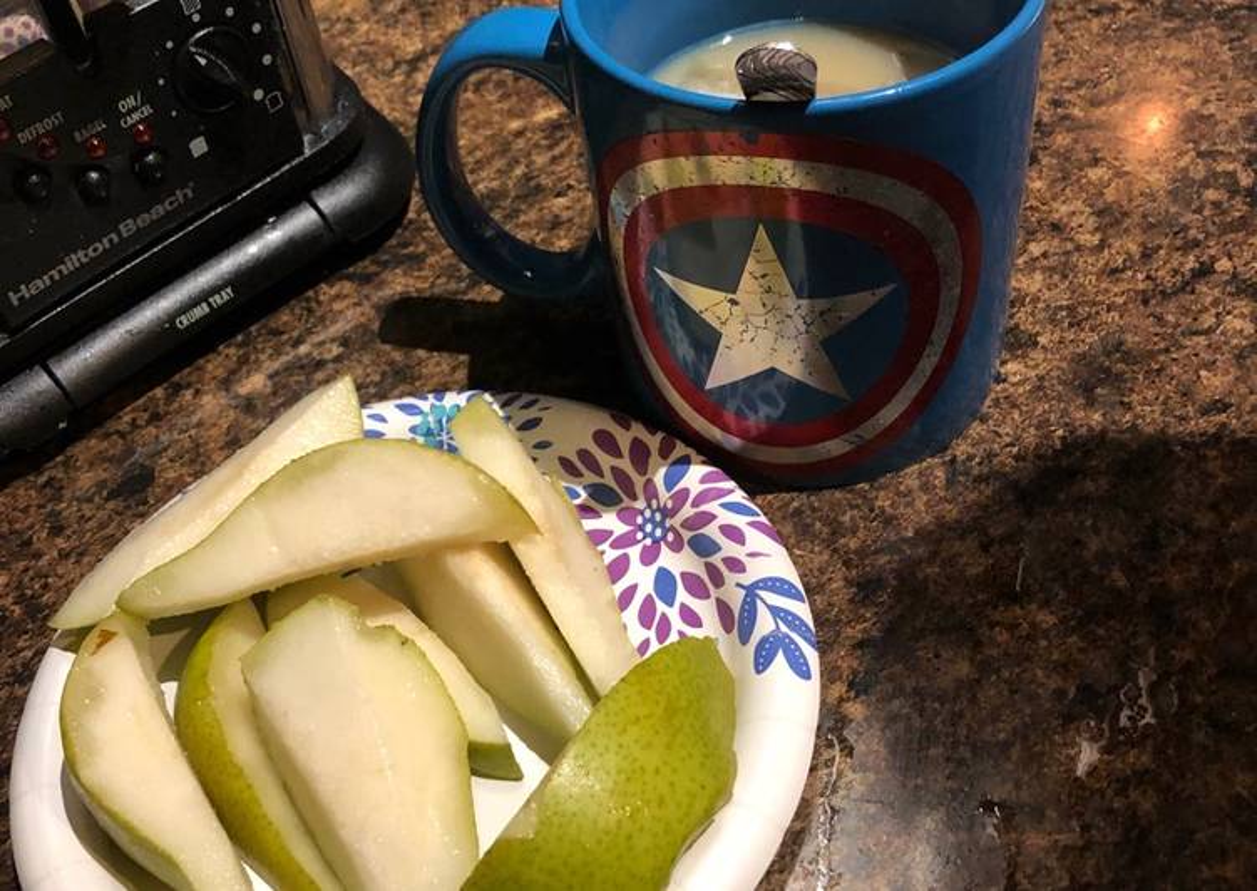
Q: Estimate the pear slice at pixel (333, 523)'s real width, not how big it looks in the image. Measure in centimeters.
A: 2.5 centimeters
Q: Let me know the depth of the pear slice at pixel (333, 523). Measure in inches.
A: 16.5 inches
